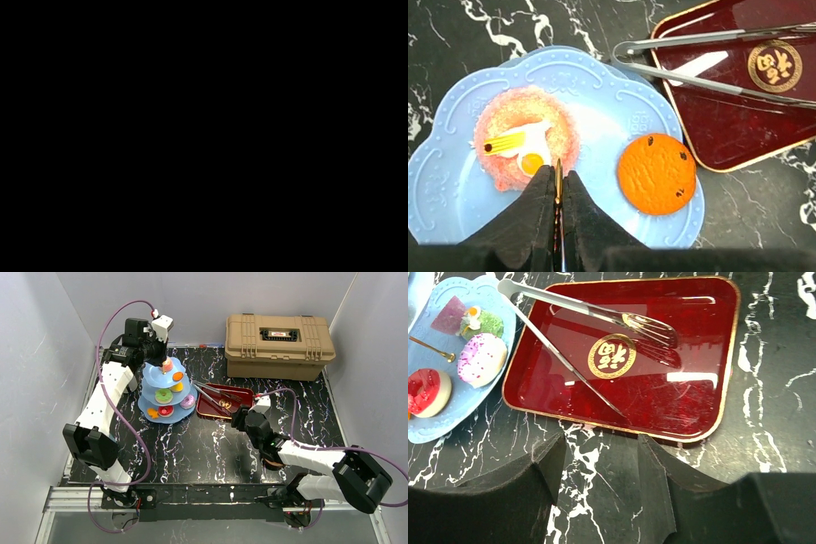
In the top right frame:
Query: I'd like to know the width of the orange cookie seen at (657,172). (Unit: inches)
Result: About 1.6 in across.
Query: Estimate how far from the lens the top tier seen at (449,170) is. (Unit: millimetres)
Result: 205 mm or so.
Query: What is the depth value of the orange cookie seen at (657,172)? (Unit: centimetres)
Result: It's about 20.7 cm away.
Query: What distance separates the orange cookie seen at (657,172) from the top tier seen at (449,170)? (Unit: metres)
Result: Roughly 0.108 m.
